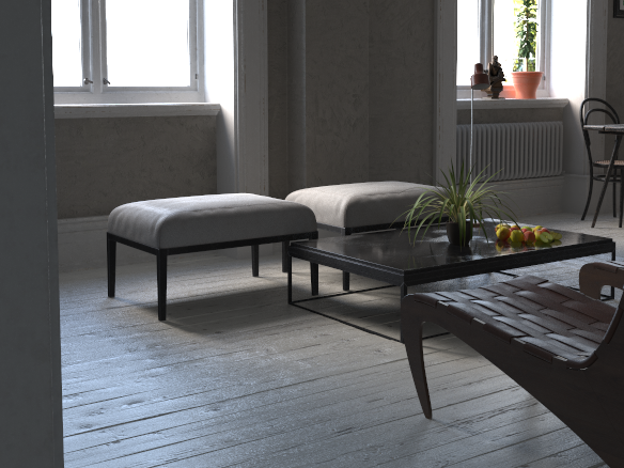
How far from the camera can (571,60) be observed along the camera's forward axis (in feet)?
23.8

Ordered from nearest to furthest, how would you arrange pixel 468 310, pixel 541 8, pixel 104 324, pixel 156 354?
pixel 468 310 → pixel 156 354 → pixel 104 324 → pixel 541 8

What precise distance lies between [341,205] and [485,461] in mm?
2241

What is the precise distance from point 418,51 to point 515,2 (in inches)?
254

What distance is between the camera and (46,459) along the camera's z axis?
1.57 m

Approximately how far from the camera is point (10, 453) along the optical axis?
5.04 feet

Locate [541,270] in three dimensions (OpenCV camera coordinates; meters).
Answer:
(1.26, 0.20, 5.16)

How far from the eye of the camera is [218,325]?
4.12 meters

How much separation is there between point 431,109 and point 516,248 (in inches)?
90.5

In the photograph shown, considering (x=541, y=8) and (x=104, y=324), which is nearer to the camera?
(x=104, y=324)

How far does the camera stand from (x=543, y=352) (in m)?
2.53

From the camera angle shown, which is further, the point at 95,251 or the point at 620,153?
the point at 620,153

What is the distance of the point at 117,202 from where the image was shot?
5.40 metres

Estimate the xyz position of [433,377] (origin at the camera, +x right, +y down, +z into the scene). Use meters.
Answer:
(0.43, 0.50, 3.35)

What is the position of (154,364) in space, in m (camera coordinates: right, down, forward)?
(-0.57, 0.48, 3.56)

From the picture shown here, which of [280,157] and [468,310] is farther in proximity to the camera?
[280,157]

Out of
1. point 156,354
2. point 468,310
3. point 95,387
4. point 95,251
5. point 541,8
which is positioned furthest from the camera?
point 541,8

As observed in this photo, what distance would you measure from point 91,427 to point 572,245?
2354 mm

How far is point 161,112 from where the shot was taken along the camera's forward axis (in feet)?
17.8

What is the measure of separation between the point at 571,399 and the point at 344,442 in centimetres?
68

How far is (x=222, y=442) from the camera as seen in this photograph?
2.79 metres

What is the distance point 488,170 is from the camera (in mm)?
6840

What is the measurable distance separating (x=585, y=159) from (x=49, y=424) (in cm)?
629
